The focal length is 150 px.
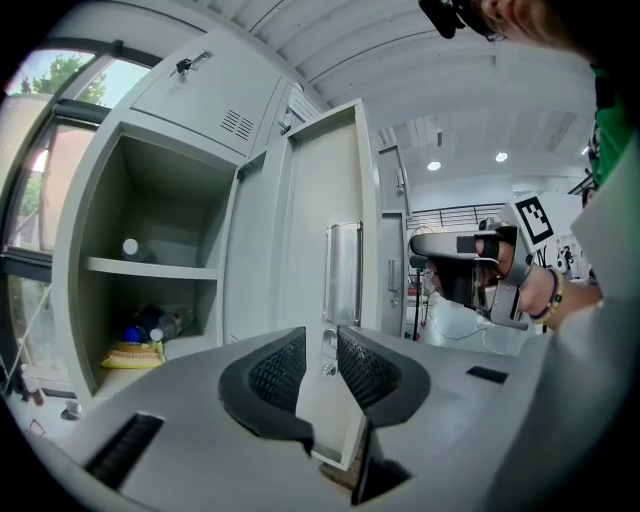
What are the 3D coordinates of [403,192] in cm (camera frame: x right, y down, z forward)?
(38.0, -28.1, 60.5)

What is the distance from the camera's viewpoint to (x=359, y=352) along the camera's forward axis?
80 mm

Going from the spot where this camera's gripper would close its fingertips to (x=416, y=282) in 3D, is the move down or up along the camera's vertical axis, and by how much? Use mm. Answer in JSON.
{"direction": "down", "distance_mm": 278}

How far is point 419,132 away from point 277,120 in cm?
525.4

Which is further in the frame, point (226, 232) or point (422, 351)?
point (226, 232)

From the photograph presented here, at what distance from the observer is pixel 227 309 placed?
8.99 inches

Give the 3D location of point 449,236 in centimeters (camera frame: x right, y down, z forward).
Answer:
(15.1, -2.1, 14.4)

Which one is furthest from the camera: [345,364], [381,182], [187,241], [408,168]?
[408,168]

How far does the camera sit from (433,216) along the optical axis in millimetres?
5250

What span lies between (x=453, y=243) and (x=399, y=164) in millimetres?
690

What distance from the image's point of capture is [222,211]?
0.34 meters

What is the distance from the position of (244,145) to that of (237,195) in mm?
120

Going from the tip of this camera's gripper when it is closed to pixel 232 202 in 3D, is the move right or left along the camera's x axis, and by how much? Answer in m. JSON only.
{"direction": "left", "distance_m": 0.170}

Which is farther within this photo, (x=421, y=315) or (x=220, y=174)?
(x=421, y=315)

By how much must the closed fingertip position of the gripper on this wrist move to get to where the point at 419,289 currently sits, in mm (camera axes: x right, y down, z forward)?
(1156, 354, 1442)

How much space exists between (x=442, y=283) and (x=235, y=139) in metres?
0.45

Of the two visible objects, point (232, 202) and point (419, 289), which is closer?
point (232, 202)

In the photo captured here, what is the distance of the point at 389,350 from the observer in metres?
0.07

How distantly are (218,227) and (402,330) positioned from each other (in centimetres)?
58.1

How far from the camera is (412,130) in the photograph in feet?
10.53

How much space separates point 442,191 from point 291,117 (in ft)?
22.78

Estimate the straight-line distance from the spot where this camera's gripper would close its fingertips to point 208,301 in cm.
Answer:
38.2

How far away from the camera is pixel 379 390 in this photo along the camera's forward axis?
0.198 ft

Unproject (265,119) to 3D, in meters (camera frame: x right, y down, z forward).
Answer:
(-0.139, -0.350, 0.301)

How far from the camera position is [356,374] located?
0.08 m

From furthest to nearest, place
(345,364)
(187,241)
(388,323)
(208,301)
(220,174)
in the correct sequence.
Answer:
(187,241) > (388,323) > (208,301) > (220,174) > (345,364)

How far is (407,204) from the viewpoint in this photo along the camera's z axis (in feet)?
1.93
